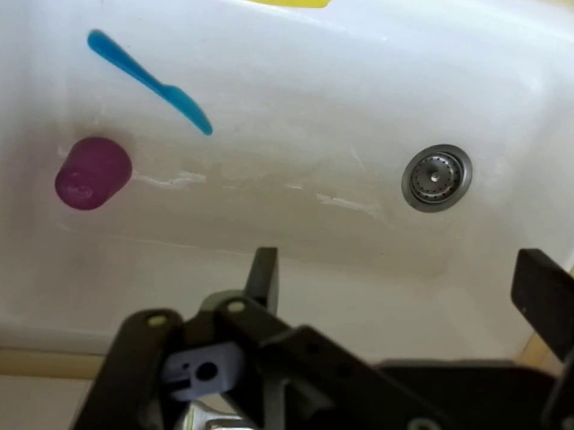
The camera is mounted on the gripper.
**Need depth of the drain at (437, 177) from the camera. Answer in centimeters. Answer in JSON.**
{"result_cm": 66.2}

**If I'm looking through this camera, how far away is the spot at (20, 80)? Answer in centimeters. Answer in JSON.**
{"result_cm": 49.9}

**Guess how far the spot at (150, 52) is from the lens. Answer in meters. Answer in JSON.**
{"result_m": 0.534}

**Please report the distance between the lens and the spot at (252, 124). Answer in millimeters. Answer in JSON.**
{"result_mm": 588}

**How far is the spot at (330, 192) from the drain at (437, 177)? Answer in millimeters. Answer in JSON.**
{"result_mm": 169}

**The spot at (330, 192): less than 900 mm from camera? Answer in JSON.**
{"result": true}

